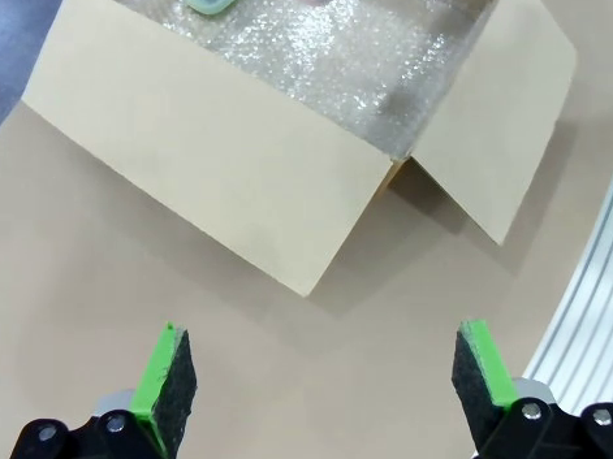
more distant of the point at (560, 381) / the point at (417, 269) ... The point at (560, 381).
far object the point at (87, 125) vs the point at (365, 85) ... The point at (365, 85).
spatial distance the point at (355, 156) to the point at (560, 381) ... 44 cm.
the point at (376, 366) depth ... 41 cm.
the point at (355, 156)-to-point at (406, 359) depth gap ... 7 cm.
